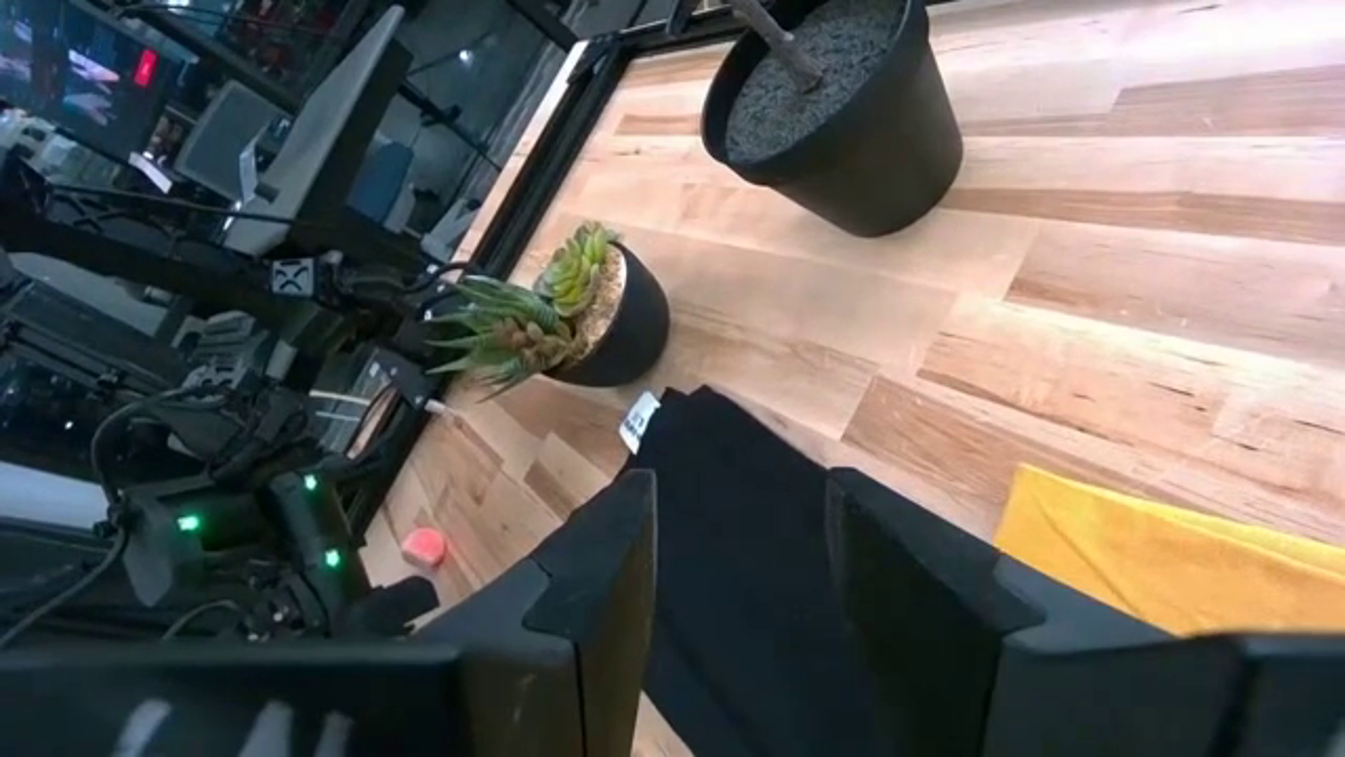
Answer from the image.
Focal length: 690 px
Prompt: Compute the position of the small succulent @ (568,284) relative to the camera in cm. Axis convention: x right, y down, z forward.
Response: [-7.7, -6.2, 44.8]

